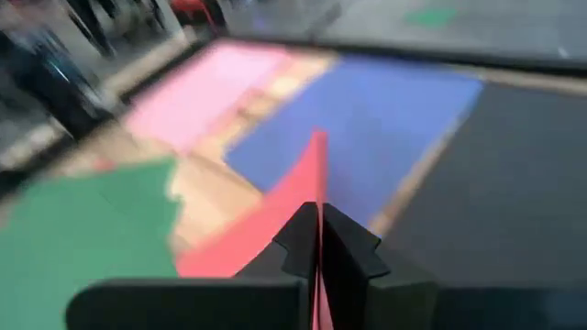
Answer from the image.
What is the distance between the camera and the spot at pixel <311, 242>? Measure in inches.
2.8

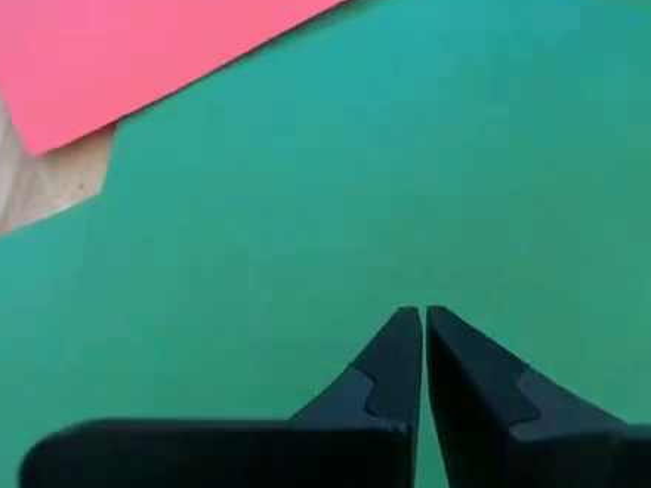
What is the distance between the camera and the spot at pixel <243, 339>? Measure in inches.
5.5

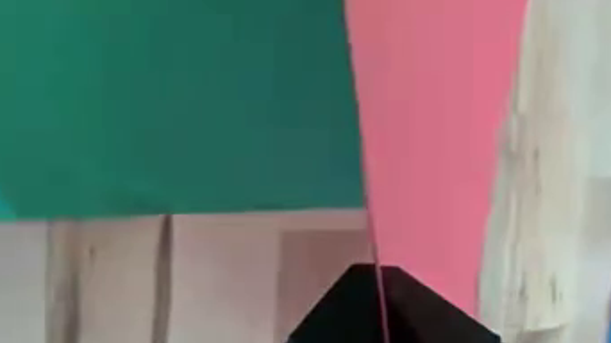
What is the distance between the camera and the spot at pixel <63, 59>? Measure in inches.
8.2

